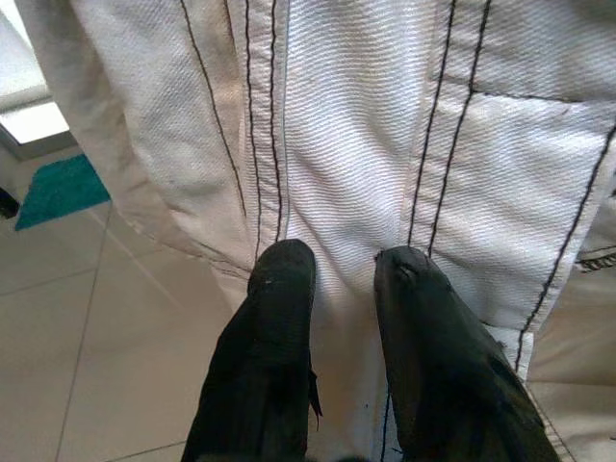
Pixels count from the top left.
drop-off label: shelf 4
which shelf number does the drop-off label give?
the label says shelf 4.
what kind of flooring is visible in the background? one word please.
tile
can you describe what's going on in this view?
two black gripper fingers are up against a pale fabric garment with dark stitching. below it is a tiled floor, with a small green mat or cloth off to the left.
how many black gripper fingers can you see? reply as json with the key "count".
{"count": 2}
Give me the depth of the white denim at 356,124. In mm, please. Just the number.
101
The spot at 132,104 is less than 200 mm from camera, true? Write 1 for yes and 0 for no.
1
